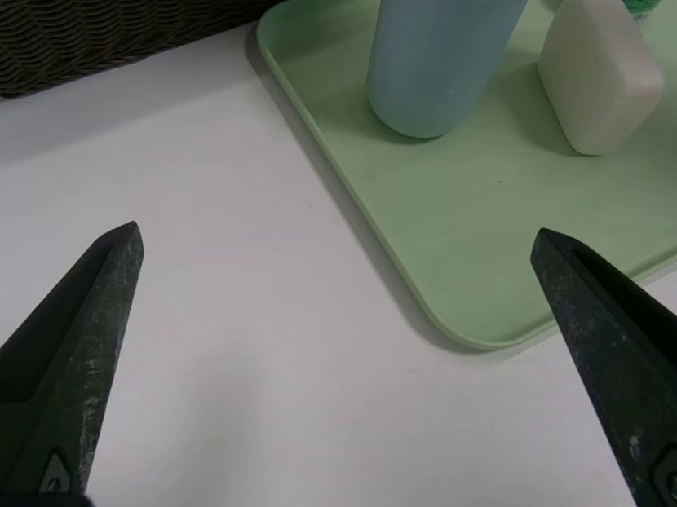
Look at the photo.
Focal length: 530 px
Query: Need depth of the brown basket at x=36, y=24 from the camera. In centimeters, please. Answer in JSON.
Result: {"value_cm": 28}
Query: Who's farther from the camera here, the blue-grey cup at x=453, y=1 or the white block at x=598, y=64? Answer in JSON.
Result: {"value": "white block"}
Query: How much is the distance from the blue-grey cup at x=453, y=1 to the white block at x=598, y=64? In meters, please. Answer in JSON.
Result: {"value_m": 0.11}
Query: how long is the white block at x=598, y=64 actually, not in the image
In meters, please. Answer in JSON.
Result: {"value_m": 0.09}
